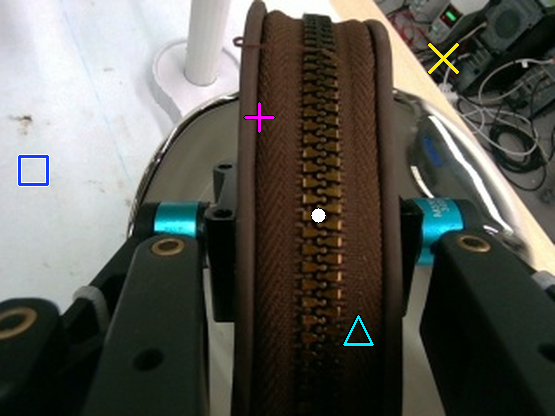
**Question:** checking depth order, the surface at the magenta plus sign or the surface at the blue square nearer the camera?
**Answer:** surface at the magenta plus sign

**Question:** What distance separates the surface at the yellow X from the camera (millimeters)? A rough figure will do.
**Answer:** 1377

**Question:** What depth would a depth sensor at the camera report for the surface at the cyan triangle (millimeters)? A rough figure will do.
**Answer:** 73

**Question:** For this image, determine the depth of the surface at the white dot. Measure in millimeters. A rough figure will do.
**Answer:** 75

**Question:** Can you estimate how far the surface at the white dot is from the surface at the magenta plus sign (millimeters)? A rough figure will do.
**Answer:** 24

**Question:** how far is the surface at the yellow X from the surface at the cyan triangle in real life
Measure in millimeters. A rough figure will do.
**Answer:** 1538

